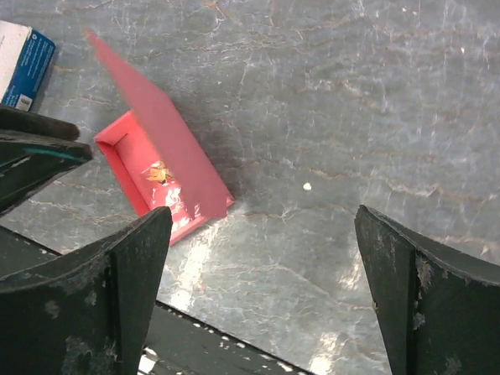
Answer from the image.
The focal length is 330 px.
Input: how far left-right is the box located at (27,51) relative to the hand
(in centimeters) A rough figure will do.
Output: left by 24 centimeters
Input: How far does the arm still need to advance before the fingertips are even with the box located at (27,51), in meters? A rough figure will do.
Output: 0.23 meters
